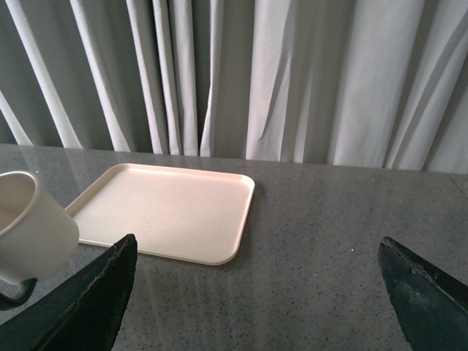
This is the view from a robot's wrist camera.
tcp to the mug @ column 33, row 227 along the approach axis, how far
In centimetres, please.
10.6 centimeters
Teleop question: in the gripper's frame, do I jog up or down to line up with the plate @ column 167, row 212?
down
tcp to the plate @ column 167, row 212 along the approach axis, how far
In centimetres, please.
32.5 centimeters
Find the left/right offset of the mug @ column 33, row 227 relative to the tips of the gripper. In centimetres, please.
17.1 centimeters left
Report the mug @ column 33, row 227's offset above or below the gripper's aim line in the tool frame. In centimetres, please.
8.1 centimeters down
